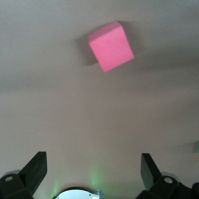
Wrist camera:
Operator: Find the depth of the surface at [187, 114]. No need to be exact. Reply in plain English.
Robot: The depth of the surface at [187, 114] is 43 centimeters.
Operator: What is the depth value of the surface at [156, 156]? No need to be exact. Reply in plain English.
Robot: From where the picture was taken, the surface at [156, 156] is about 53 centimeters away.
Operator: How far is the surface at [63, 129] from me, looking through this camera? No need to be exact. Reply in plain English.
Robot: Relative to the camera, the surface at [63, 129] sits at a depth of 45 centimeters.
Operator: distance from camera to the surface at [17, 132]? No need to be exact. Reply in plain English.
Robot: From the viewpoint of this photo, the surface at [17, 132] is 45 centimeters away.
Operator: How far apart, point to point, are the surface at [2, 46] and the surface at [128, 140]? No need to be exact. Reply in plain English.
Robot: The vector from the surface at [2, 46] to the surface at [128, 140] has a length of 40 centimeters.
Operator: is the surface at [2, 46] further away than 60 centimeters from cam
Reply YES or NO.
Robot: NO
